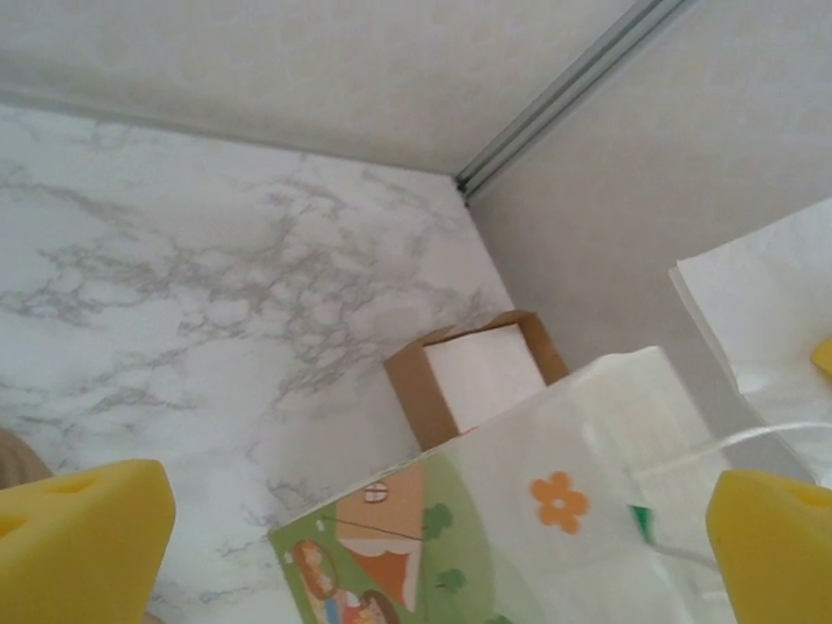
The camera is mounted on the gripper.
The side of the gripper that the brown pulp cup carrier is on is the left.
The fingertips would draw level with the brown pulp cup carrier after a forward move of 11 cm.
